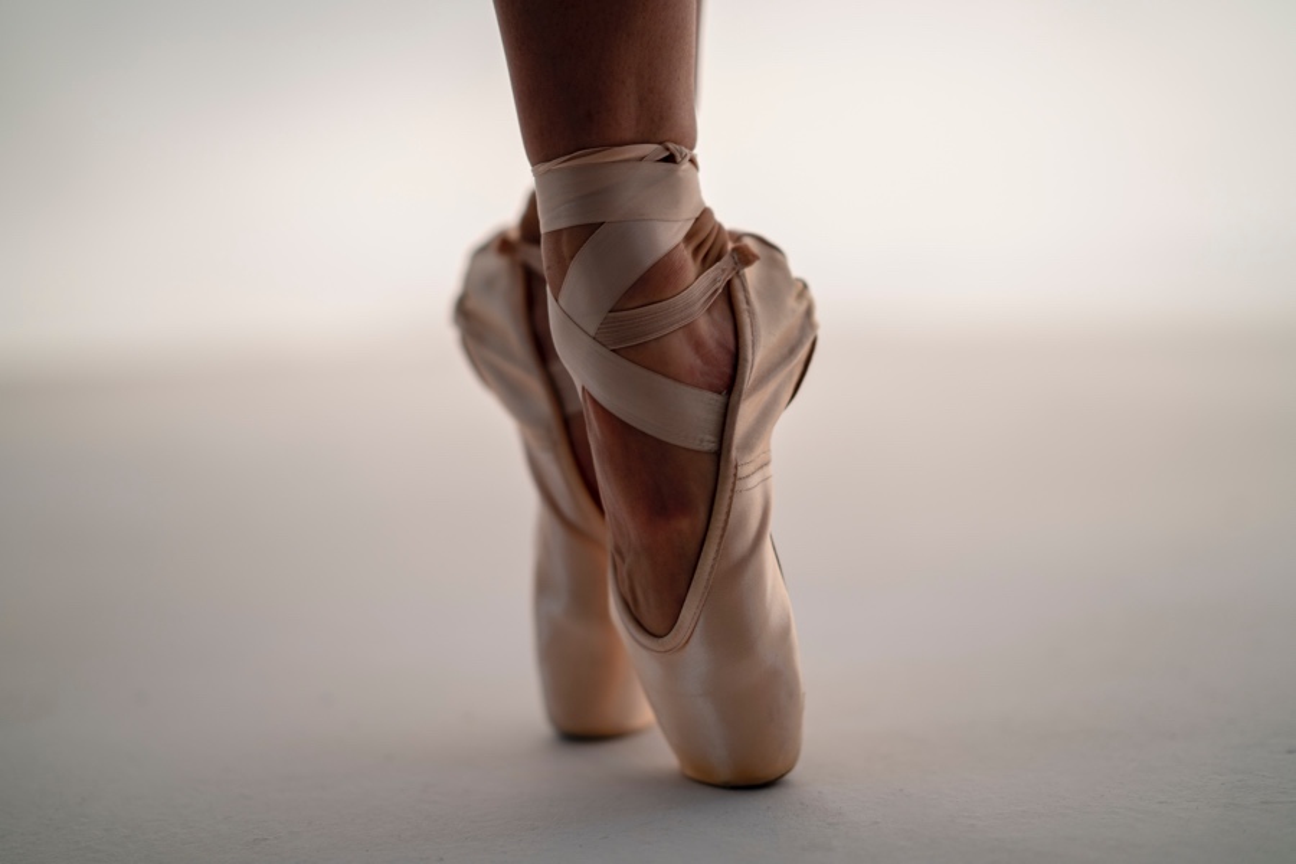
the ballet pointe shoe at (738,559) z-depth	76.1 cm
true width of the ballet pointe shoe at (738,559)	7.5 cm
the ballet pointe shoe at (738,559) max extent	26.0 cm
